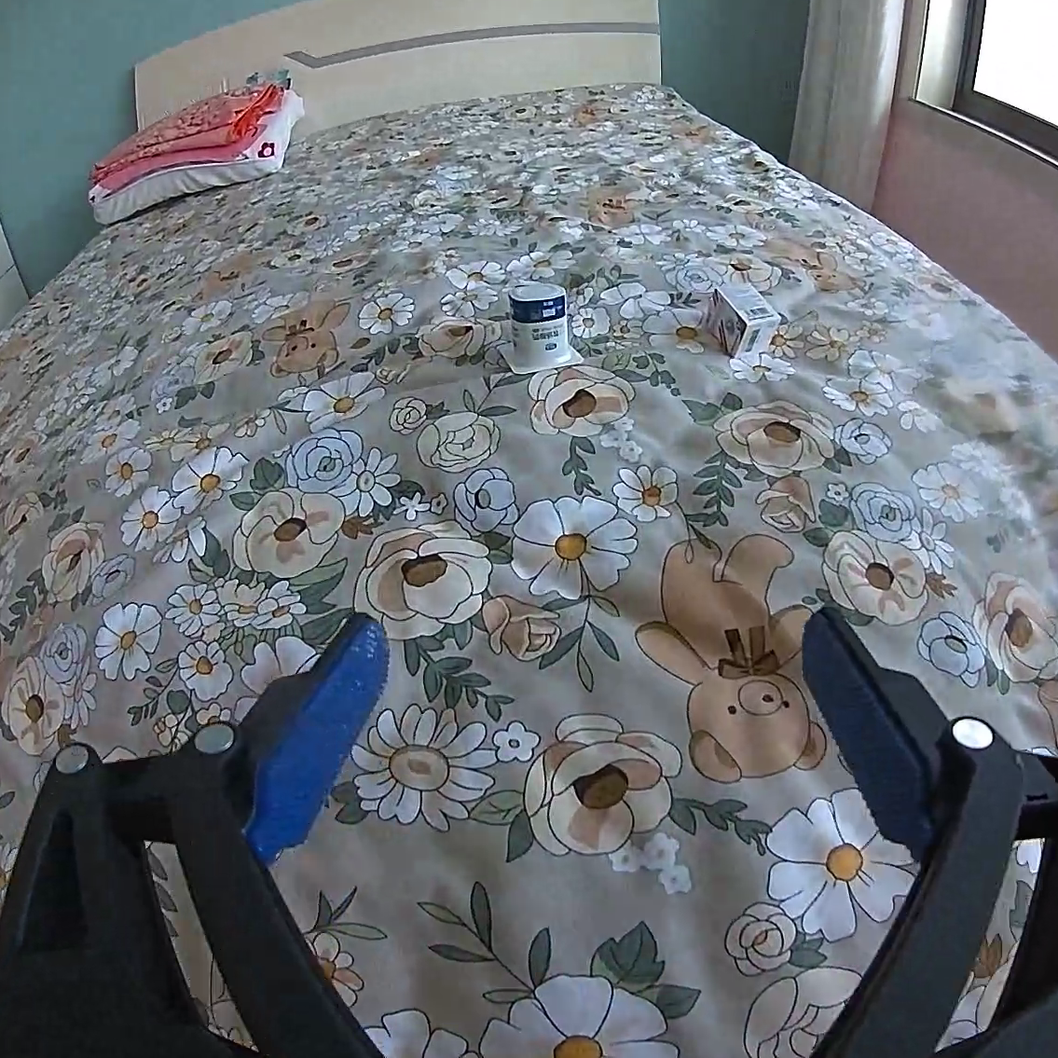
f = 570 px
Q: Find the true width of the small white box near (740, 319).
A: 0.072 meters
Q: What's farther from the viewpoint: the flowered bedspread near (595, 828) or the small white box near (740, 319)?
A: the small white box
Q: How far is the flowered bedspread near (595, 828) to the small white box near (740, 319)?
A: 0.422 meters
